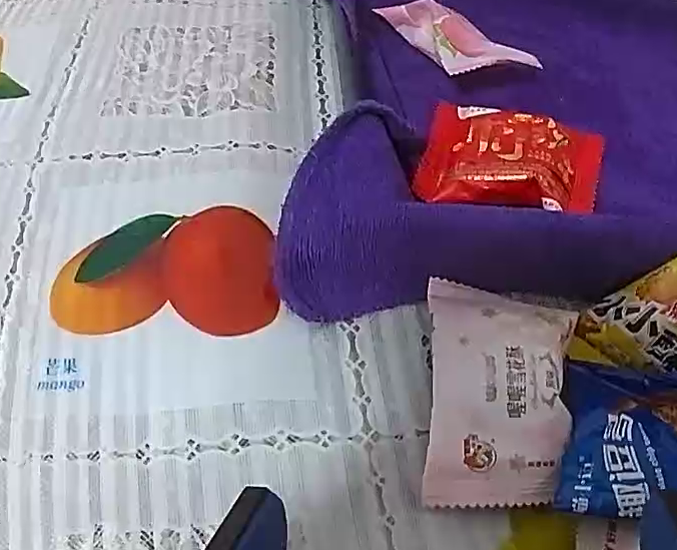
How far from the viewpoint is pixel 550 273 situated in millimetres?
209

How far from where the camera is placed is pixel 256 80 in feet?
0.881

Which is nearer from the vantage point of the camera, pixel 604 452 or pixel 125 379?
pixel 604 452

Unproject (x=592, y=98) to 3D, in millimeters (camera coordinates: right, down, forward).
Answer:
(128, -95, 295)

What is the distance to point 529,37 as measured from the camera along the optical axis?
1.046 ft

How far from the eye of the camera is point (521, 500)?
168mm

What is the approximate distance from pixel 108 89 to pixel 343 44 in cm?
11.4

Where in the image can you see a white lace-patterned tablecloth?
[4,445]

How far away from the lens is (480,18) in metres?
0.318

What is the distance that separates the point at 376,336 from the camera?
20.3cm

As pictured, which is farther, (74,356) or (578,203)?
(578,203)

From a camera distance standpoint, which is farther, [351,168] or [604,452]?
[351,168]

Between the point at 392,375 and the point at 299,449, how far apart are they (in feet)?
0.129

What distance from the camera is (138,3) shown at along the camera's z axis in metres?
0.304

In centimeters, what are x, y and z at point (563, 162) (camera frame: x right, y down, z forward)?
(8.6, -4.5, 22.6)

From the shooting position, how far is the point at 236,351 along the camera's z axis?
19.3 cm

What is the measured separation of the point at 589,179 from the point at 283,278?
0.125 meters

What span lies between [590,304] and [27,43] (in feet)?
0.977
